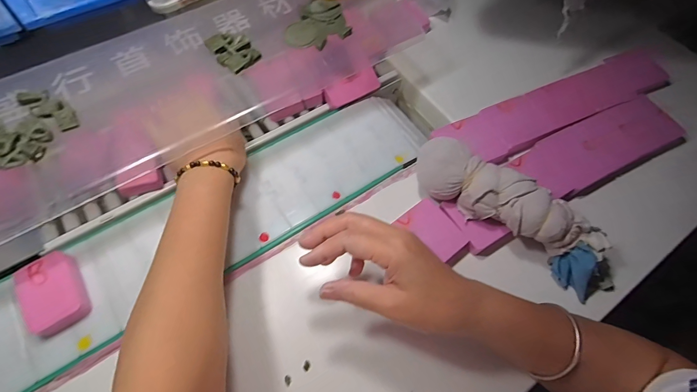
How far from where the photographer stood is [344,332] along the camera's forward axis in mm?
357

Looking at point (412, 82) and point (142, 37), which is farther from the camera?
point (412, 82)

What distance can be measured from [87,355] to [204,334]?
17.4 cm

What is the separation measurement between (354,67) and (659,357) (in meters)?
0.45

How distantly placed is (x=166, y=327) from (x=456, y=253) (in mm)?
294

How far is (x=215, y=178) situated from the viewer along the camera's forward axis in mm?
340

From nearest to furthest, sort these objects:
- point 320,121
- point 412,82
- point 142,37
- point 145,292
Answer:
point 145,292 < point 142,37 < point 320,121 < point 412,82

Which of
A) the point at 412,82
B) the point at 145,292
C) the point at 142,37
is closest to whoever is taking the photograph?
the point at 145,292

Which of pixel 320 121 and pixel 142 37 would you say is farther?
pixel 320 121

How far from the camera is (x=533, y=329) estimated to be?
29.5cm

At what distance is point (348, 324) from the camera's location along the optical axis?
0.36 m

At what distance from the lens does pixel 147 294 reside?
260mm

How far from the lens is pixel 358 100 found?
495 millimetres

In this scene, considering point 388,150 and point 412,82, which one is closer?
point 388,150

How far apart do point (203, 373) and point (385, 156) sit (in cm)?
30.5

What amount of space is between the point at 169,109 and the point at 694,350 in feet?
5.85

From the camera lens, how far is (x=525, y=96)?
19.67 inches

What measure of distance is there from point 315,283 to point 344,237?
121 mm

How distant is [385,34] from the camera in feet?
1.82

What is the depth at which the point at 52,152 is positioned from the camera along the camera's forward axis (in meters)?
0.44

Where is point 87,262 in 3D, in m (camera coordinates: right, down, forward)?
(-0.270, 0.069, 0.365)

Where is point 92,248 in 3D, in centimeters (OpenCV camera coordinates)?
(-27.0, 5.6, 37.1)

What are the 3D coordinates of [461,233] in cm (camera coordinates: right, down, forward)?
(12.6, 4.2, 39.4)
